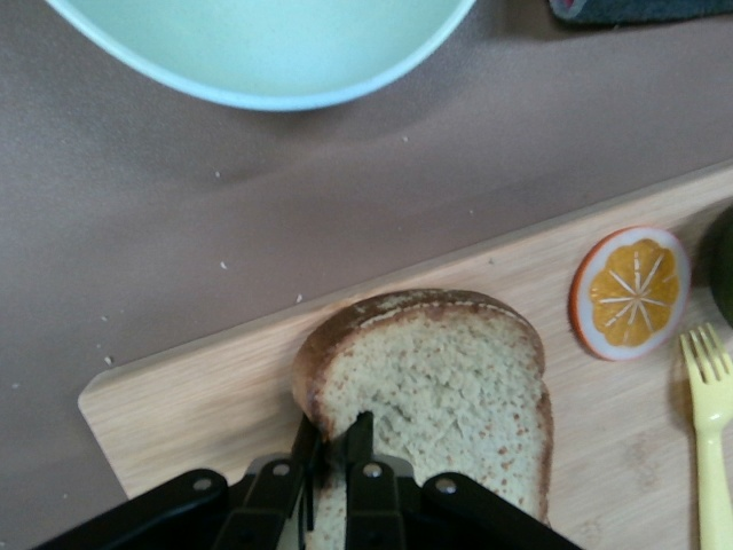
Between point (388, 471) and point (533, 484), the nearer to the camera turns out to be point (388, 471).
Seen from the camera, of point (477, 408) and point (243, 533) the further one is point (477, 408).
The distance of point (356, 296) from point (388, 471) is about 6.7 cm.
